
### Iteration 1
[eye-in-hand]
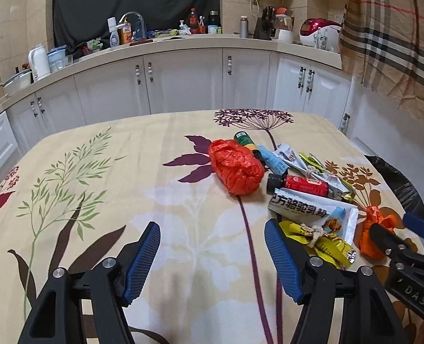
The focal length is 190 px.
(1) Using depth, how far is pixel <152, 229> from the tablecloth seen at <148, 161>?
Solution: Measured point to point, pixel <152, 229> and the tablecloth seen at <148, 161> are 17 cm apart.

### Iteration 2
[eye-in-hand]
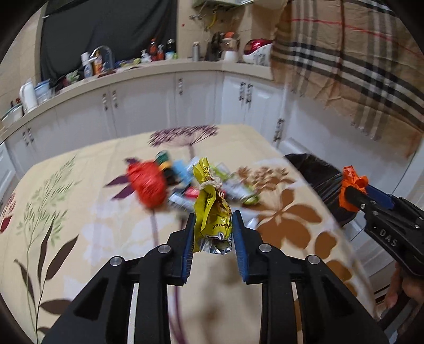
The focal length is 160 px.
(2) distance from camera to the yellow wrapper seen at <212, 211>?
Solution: From the lens, the yellow wrapper seen at <212, 211> is about 12 cm away.
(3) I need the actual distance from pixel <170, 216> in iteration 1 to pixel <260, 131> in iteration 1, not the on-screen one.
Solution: From pixel <170, 216> in iteration 1 to pixel <260, 131> in iteration 1 it is 22 cm.

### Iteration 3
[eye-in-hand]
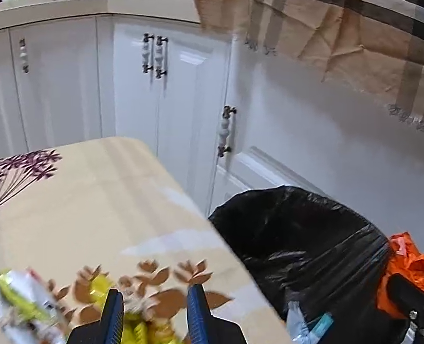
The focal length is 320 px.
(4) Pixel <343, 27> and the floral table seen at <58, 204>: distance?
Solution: The Euclidean distance from pixel <343, 27> to the floral table seen at <58, 204> measures 40 cm.
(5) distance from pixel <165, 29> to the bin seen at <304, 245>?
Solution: The 3D distance between pixel <165, 29> and the bin seen at <304, 245> comes to 63 cm.
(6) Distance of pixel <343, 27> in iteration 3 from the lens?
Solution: The depth of pixel <343, 27> in iteration 3 is 36 cm.

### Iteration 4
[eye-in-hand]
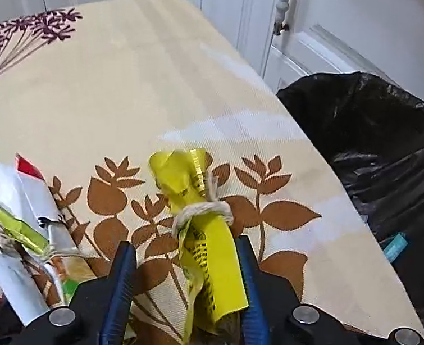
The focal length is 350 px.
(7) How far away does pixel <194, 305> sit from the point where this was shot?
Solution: The depth of pixel <194, 305> is 11 cm.
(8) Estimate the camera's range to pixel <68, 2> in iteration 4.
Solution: From the look of it, pixel <68, 2> in iteration 4 is 90 cm from the camera.

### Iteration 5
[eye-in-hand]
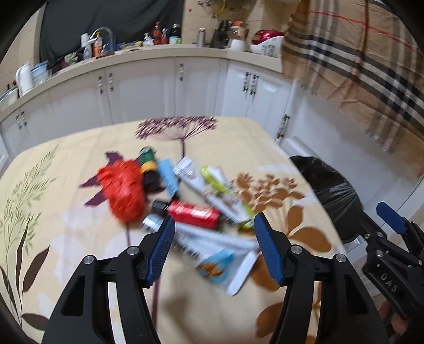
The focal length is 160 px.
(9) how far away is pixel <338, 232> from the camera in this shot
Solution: The scene depth at pixel <338, 232> is 32 cm.
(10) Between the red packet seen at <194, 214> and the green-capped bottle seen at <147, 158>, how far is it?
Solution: The real-world distance between the green-capped bottle seen at <147, 158> and the red packet seen at <194, 214> is approximately 11 cm.
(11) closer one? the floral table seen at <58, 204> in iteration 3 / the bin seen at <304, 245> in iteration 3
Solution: For the floral table seen at <58, 204> in iteration 3 versus the bin seen at <304, 245> in iteration 3, closer to the camera is the floral table.
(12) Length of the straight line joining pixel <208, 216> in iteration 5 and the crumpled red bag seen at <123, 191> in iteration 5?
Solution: The estimated distance from the crumpled red bag seen at <123, 191> in iteration 5 to pixel <208, 216> in iteration 5 is 8 cm.

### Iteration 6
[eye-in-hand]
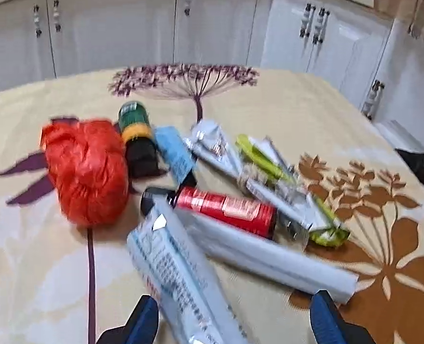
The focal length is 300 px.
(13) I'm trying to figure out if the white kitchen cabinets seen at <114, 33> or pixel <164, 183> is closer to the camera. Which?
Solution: Out of the white kitchen cabinets seen at <114, 33> and pixel <164, 183>, closest to the camera is pixel <164, 183>.
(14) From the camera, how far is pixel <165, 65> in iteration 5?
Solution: Pixel <165, 65> in iteration 5 is at a depth of 78 cm.
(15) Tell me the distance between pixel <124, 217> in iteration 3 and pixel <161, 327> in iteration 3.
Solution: Straight-line distance, pixel <124, 217> in iteration 3 to pixel <161, 327> in iteration 3: 10 cm.
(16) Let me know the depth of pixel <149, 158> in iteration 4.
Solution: In camera coordinates, pixel <149, 158> in iteration 4 has a depth of 16 cm.
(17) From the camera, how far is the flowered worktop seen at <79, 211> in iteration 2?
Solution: Along the camera's viewing axis, the flowered worktop seen at <79, 211> in iteration 2 is 19 cm out.
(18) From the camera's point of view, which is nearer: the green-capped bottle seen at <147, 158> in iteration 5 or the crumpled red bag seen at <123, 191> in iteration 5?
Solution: Comparing the green-capped bottle seen at <147, 158> in iteration 5 and the crumpled red bag seen at <123, 191> in iteration 5, the smaller distance from the camera belongs to the crumpled red bag.
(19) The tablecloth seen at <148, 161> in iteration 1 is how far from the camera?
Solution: From the lens, the tablecloth seen at <148, 161> in iteration 1 is about 26 cm away.
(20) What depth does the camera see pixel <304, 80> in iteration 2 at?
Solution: The distance between the lens and pixel <304, 80> in iteration 2 is 43 cm.
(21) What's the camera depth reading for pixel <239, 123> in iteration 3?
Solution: The camera sees pixel <239, 123> in iteration 3 at a depth of 66 cm.
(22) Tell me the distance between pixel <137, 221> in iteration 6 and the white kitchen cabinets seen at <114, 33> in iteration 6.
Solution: From pixel <137, 221> in iteration 6 to the white kitchen cabinets seen at <114, 33> in iteration 6 it is 96 cm.
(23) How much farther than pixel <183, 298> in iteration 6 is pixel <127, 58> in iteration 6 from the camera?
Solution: The offset in depth of pixel <127, 58> in iteration 6 relative to pixel <183, 298> in iteration 6 is 89 cm.
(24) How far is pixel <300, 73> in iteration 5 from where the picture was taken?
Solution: Pixel <300, 73> in iteration 5 has a depth from the camera of 42 cm.
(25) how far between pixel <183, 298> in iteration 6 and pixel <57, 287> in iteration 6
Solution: The real-world distance between pixel <183, 298> in iteration 6 and pixel <57, 287> in iteration 6 is approximately 7 cm.
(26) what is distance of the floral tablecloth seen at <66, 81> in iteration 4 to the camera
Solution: The image puts the floral tablecloth seen at <66, 81> in iteration 4 at a depth of 19 cm.
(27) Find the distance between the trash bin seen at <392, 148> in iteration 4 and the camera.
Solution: The trash bin seen at <392, 148> in iteration 4 lies at roughly 38 cm from the camera.
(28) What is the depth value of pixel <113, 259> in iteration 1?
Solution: The scene depth at pixel <113, 259> in iteration 1 is 7 cm.
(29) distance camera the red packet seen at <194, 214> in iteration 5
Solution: From where the picture was taken, the red packet seen at <194, 214> in iteration 5 is about 15 cm away.
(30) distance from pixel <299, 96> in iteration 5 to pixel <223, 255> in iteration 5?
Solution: As the crow flies, pixel <299, 96> in iteration 5 to pixel <223, 255> in iteration 5 is 64 cm.
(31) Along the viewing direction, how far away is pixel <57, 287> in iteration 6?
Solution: Looking through the camera, pixel <57, 287> in iteration 6 is about 13 cm away.
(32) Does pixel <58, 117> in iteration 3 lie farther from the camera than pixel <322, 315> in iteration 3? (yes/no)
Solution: yes
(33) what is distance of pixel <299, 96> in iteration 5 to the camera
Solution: Pixel <299, 96> in iteration 5 appears at a camera distance of 52 cm.
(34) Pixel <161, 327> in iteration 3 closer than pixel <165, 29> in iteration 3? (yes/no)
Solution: yes
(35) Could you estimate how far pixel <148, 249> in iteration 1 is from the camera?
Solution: Relative to the camera, pixel <148, 249> in iteration 1 sits at a depth of 9 cm.
